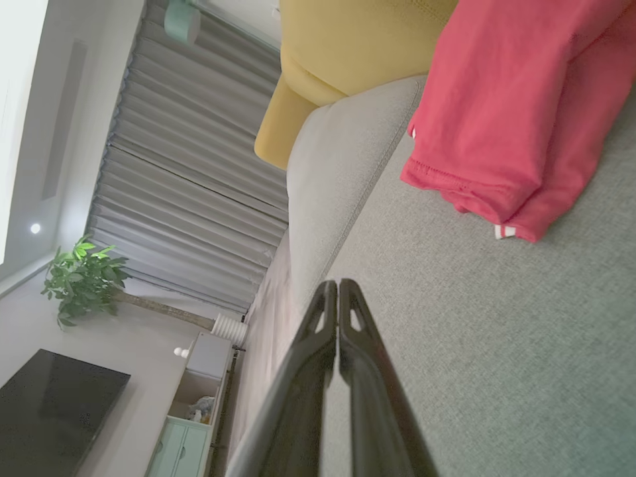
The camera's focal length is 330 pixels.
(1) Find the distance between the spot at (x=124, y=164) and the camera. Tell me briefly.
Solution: 3.58 meters from the camera.
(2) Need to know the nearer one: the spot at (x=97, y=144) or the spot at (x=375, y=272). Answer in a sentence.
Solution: The spot at (x=375, y=272) is the nearer one.
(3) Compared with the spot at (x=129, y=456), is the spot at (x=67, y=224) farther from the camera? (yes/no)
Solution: Yes
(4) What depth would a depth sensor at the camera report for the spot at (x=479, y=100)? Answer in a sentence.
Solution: It's 0.19 meters away.
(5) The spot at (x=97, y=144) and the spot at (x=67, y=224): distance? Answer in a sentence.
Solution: My estimate is 0.96 meters.
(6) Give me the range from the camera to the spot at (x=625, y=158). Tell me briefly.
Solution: 0.14 meters or so.
